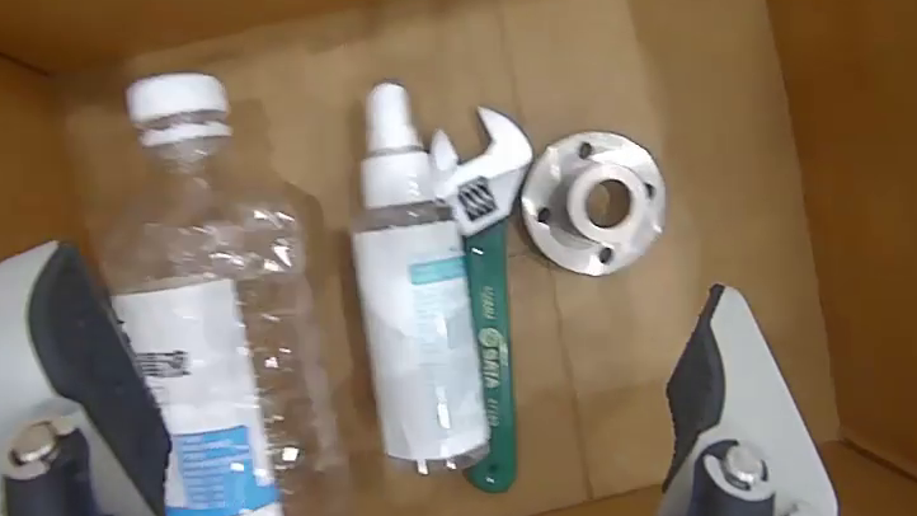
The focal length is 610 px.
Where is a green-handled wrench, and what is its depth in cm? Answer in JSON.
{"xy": [480, 187], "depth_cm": 23.2}
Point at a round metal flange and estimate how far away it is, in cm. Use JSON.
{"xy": [593, 197], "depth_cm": 24.3}
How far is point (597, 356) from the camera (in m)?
0.255
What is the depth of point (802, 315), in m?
0.257
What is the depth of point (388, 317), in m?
0.216
